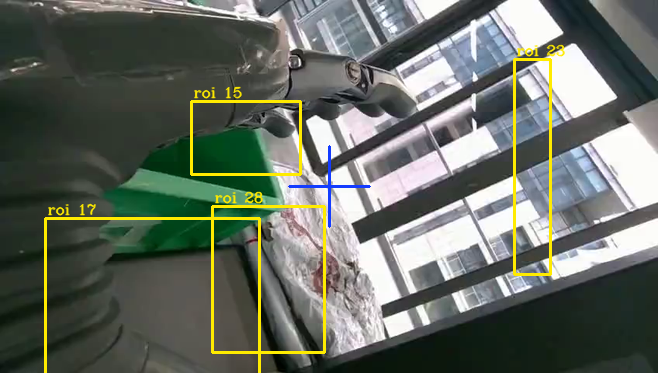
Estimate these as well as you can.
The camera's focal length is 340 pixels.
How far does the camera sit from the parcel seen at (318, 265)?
about 40 cm
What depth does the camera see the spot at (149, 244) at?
about 27 cm
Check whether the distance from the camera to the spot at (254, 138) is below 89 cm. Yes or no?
yes
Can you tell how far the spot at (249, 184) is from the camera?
about 35 cm
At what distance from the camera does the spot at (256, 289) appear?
about 36 cm
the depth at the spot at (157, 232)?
about 27 cm
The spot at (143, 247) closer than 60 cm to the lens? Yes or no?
yes
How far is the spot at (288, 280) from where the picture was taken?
about 36 cm
